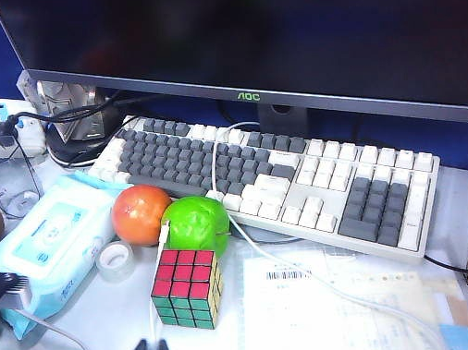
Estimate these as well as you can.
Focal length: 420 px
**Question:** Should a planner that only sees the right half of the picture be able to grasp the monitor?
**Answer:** Yes.

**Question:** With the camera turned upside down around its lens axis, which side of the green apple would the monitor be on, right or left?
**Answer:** Left.

